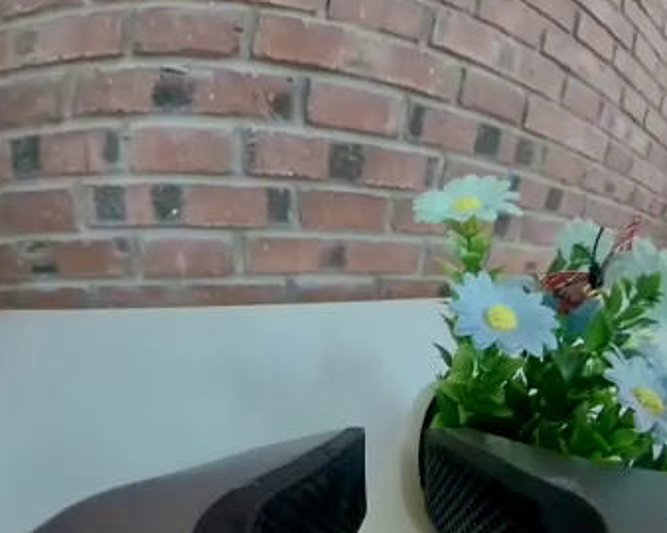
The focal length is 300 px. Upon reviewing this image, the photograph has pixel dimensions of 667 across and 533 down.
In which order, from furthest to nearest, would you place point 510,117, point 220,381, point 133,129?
point 510,117 → point 133,129 → point 220,381

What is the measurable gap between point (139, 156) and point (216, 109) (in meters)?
0.093

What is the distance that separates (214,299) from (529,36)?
548 millimetres

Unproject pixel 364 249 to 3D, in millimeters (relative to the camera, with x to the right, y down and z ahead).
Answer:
(39, -22, 385)

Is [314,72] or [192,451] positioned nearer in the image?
[192,451]

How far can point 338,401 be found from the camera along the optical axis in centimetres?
23.3

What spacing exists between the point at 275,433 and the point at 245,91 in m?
0.311

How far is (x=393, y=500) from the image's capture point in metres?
0.154

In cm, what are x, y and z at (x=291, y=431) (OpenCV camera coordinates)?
(-3.4, 12.0, 20.3)

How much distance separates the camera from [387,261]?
1.315ft

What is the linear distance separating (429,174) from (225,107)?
248mm

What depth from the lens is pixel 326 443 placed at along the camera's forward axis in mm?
83

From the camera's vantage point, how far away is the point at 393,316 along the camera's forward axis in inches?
14.31

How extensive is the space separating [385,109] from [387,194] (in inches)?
3.97

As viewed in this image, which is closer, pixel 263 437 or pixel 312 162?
pixel 263 437

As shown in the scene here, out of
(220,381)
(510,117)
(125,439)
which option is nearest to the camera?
(125,439)

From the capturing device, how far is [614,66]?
33.3cm

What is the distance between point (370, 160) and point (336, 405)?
0.871 ft

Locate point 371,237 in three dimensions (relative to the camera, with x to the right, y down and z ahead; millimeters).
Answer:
(49, -37, 381)

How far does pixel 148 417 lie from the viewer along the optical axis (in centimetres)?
19.9

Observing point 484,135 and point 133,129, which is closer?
point 133,129

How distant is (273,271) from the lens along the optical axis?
36.9 cm

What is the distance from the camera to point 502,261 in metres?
0.447
